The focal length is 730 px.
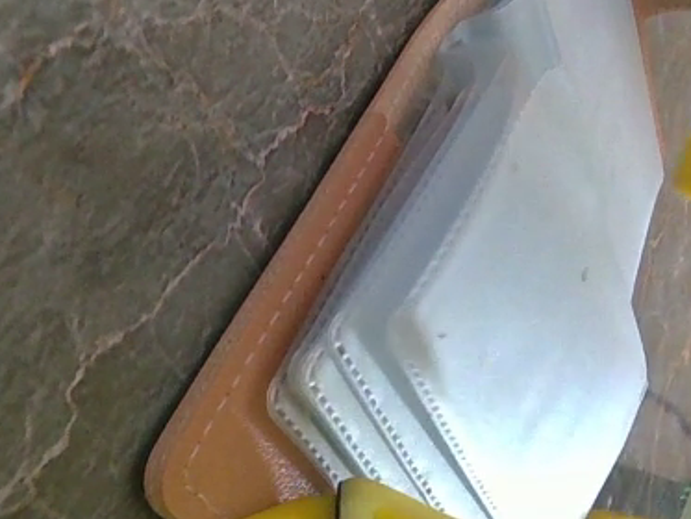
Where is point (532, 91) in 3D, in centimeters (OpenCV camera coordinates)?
(2.8, -2.6, 11.2)

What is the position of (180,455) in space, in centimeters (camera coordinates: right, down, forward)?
(-1.8, 2.1, 7.7)

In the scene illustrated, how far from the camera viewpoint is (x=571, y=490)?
13.3 centimetres

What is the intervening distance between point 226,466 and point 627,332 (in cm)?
9.3

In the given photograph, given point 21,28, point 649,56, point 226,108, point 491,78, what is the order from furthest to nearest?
point 649,56 > point 491,78 > point 226,108 > point 21,28

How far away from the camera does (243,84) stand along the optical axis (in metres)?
0.085

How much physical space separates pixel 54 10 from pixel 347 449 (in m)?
0.057

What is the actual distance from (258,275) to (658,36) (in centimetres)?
18.2

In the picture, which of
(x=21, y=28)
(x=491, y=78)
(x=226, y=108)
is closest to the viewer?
(x=21, y=28)

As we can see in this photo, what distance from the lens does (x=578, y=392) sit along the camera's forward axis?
5.05 inches

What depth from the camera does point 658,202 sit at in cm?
23.9

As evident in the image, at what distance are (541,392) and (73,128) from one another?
0.083 m

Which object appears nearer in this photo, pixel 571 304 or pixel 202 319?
pixel 202 319

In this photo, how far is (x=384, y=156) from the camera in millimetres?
101

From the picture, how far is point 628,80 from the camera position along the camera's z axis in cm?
14.9

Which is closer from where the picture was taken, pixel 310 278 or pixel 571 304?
pixel 310 278

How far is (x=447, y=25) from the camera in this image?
113 mm

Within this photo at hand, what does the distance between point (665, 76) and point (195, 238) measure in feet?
0.661

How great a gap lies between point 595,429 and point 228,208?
3.45 inches

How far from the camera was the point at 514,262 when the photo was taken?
10.6 cm

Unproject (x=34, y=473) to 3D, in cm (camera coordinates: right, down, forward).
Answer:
(-2.9, 2.0, 6.8)

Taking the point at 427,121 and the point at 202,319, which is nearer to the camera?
the point at 202,319

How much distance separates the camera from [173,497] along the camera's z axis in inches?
3.00
